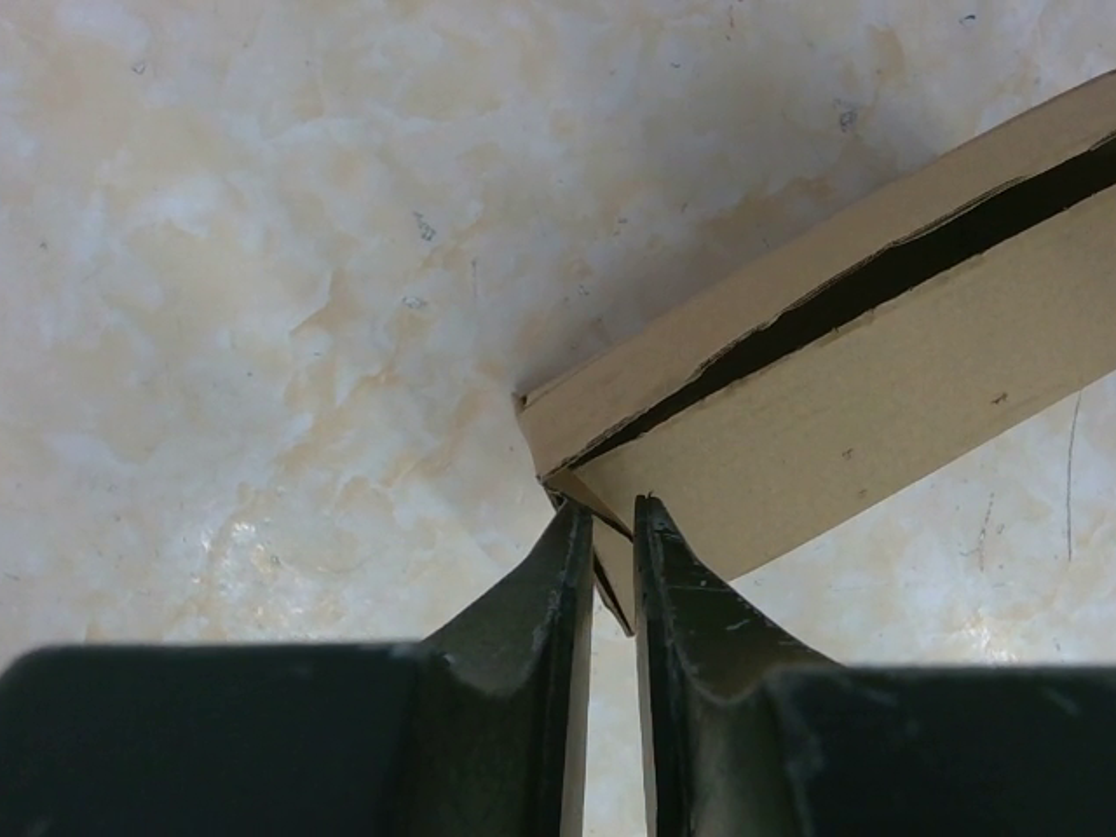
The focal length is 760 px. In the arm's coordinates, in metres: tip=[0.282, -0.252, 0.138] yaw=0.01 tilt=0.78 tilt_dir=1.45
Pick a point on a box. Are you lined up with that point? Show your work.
Box: at (1005, 274)
Going straight down, the gripper lands at: (600, 491)
Gap right in the picture ≈ 0.099 m
Gap up in the picture ≈ 0.050 m
Picture right, in the arm's axes = (cos(yaw), sin(yaw)) = (cos(0.01), sin(0.01)) = (1.000, 0.010)
Picture up, in the arm's axes = (-sin(yaw), cos(yaw)) = (-0.010, 1.000)
Move = gap right * picture right + gap up * picture up = 0.099 * (1.000, 0.010) + 0.050 * (-0.010, 1.000) = (0.099, 0.051) m
New position = tip + move = (0.282, -0.252) + (0.099, 0.051) = (0.381, -0.201) m
Length of the move = sqrt(0.099^2 + 0.051^2) = 0.111 m
Lined up (within 0.02 m)? 0.111 >= 0.02, so no
